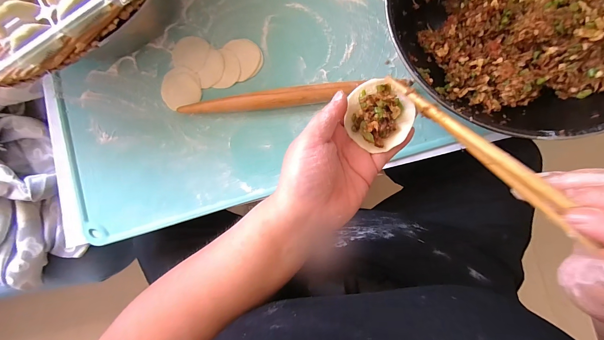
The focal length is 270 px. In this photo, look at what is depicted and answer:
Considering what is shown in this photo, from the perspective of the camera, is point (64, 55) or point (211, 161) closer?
point (64, 55)

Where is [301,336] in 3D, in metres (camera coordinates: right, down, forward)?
(0.000, 0.107, 0.174)

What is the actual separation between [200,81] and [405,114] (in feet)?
1.010

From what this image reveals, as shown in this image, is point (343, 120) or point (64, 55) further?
point (64, 55)

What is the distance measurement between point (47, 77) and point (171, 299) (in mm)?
451

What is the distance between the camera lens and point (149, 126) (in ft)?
1.351

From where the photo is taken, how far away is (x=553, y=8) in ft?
0.977

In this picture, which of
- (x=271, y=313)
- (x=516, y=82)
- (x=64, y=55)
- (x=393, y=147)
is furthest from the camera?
(x=516, y=82)

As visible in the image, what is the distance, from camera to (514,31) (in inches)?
13.43

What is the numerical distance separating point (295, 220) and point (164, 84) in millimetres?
335

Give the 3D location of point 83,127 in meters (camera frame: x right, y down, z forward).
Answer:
(-0.339, -0.066, 0.420)

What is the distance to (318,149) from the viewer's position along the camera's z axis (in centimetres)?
20.0

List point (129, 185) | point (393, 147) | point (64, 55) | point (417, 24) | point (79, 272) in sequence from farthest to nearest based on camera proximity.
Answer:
point (79, 272), point (129, 185), point (417, 24), point (64, 55), point (393, 147)

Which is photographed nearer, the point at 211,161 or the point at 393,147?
the point at 393,147

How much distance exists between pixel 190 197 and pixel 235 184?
0.073 m

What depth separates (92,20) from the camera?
0.289 metres

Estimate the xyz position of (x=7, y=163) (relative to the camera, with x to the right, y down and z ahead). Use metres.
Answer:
(-0.550, -0.012, 0.504)

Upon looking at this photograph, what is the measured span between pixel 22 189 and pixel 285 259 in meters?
0.545

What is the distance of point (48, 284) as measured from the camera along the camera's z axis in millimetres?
564

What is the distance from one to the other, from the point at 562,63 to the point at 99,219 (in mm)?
656

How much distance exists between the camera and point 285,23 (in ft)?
1.327

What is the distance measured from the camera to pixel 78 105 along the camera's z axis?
42.5 cm

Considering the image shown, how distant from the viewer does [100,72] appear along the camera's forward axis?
430mm
